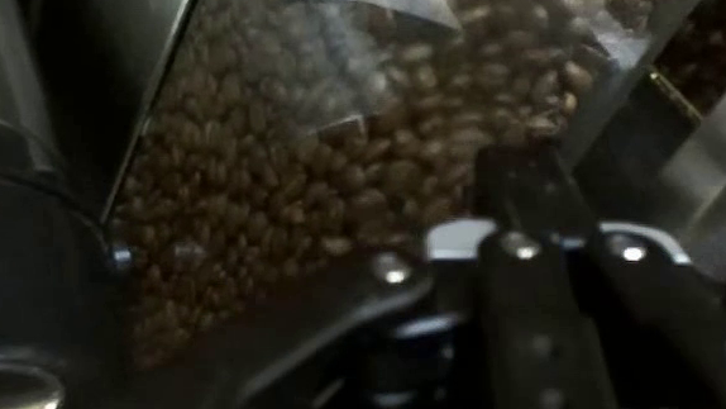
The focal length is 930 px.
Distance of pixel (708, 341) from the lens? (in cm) 10.6 centimetres
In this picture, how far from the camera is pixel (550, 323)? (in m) 0.104 metres
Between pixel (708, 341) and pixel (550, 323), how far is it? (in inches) 0.7 inches
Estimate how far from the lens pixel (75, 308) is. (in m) 0.247 metres
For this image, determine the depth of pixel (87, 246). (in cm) 27.2 centimetres
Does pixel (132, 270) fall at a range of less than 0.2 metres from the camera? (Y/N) N
